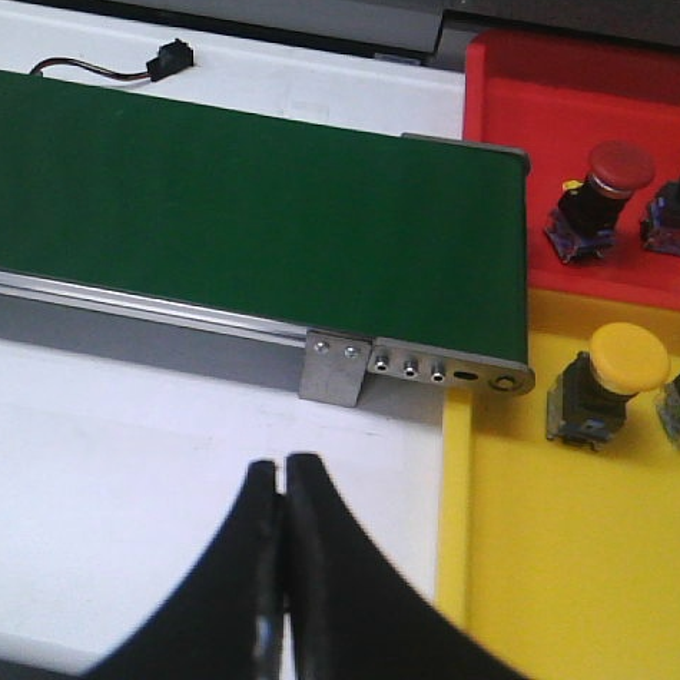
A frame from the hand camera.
To drag the red button @ 622,165 across to the yellow tray @ 590,564, does it go up or down in the image?
1: up 2: down
2
The red button @ 622,165 narrower than 0.9 inches?
1: No 2: Yes
1
To land on the red button @ 622,165, should the yellow button @ 629,357 move up or down on screen?
1: up 2: down
1
Does the width of the yellow button @ 629,357 fall short of 2 inches?
1: No 2: Yes
2
From the yellow button @ 629,357, which vertical direction in the image leads to the red tray @ 551,96? Select up or down.
1: down 2: up
2
If we moved the red button @ 622,165 instead of the camera, which way sideways would it need to go to be horizontally centred in the photo?
1: right 2: left
2
Does moving the yellow tray @ 590,564 to where the red tray @ 551,96 is mean moving it farther from the camera or closer to the camera?
1: closer 2: farther
2
